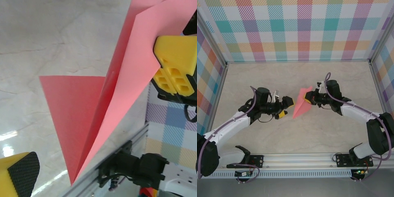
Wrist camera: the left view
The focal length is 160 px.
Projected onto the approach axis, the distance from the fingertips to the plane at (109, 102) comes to 0.032 m.
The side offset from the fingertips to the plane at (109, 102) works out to 0.005 m left.
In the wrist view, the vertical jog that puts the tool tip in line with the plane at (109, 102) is 0.021 m up.
